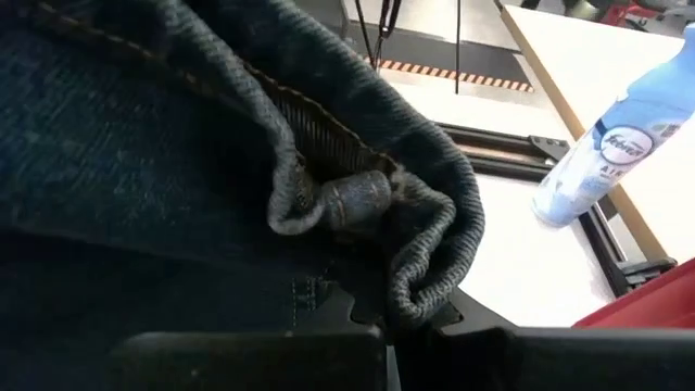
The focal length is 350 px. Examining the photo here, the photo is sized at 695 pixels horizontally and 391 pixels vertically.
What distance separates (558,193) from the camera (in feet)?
1.349

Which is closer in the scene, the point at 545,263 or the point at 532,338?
the point at 532,338

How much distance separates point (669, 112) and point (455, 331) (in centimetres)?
39.2

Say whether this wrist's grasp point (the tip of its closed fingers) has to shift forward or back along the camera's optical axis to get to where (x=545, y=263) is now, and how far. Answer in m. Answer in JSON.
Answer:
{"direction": "forward", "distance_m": 0.296}

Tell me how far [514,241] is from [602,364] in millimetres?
422

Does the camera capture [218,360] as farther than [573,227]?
No

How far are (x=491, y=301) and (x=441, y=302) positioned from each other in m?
0.330

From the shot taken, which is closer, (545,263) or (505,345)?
(505,345)

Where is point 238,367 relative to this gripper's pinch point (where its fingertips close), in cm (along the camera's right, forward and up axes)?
(-2.2, -7.3, 0.1)

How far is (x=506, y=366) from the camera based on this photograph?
3.7 centimetres

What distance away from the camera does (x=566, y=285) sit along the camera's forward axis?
0.390 m

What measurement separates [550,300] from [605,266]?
0.336 feet

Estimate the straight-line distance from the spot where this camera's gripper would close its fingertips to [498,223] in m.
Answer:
0.369

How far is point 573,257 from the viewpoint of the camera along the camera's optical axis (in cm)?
41.8

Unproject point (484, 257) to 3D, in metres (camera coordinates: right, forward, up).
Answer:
(0.154, 0.394, -0.068)

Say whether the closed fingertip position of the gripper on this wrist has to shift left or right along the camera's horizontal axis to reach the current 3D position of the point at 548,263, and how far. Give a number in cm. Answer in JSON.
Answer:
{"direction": "right", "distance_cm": 22.3}

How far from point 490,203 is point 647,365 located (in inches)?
17.54

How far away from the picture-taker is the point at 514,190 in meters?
0.478

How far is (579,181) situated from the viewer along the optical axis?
39.2 centimetres

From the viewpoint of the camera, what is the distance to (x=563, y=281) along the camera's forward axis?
0.391 meters

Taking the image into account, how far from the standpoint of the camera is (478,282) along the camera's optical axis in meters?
0.370

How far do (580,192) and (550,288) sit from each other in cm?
11.6

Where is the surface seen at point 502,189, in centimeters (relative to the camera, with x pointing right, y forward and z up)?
(20.9, 47.6, 1.0)

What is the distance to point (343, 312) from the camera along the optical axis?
0.206 ft

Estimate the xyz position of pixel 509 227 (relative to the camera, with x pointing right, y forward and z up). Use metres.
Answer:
(0.199, 0.431, -0.037)
